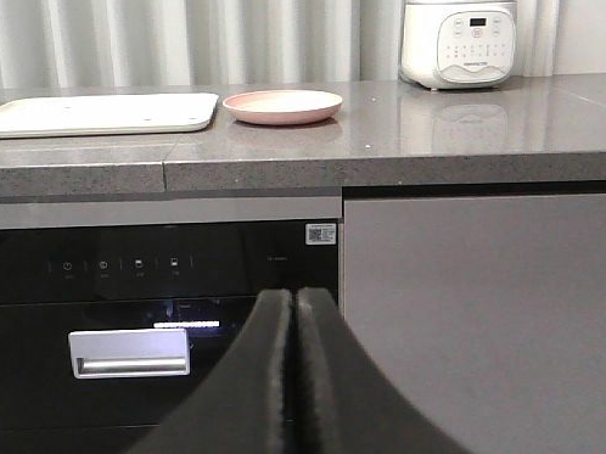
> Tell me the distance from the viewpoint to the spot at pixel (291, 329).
~0.10 m
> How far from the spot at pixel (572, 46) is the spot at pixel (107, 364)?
~1.16 m
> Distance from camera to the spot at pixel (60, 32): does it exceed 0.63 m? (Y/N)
Y
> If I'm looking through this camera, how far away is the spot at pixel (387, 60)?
~1.39 m
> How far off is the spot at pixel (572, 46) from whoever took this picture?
~1.34 m
